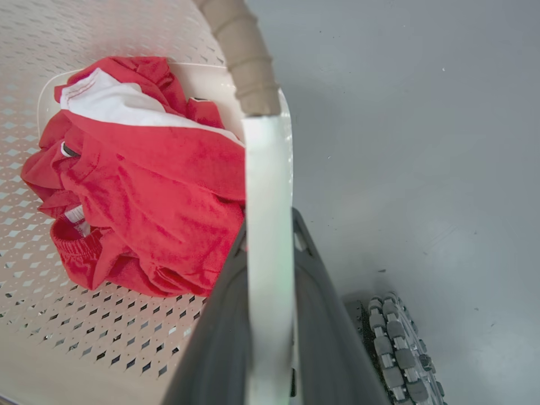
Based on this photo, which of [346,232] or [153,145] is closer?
[153,145]

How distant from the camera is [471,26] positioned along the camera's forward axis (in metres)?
0.202

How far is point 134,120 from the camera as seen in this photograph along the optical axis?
0.188 meters

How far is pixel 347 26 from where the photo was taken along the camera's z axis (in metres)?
0.223

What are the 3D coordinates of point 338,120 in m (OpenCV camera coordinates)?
(0.061, -0.073, 0.245)

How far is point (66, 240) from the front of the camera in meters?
0.250

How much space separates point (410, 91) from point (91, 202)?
28.0 cm

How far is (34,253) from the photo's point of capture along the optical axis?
0.275 metres

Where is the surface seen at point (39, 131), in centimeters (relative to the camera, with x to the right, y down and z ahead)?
(-25.1, -7.7, 29.0)

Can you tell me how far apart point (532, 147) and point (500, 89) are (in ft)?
0.180

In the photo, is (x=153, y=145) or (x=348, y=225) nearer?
(x=153, y=145)

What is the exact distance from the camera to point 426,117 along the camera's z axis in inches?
8.95

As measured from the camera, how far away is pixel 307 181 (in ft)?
0.879

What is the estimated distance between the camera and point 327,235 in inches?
10.96

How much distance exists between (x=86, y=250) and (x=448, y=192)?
0.331m

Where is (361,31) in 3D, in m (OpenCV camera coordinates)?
(0.075, -0.139, 0.222)

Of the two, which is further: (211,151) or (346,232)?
(346,232)

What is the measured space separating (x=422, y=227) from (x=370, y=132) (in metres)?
0.099

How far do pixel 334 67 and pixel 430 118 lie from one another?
0.090 meters

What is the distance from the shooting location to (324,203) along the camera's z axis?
0.270 meters

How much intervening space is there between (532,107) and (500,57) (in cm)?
4.9
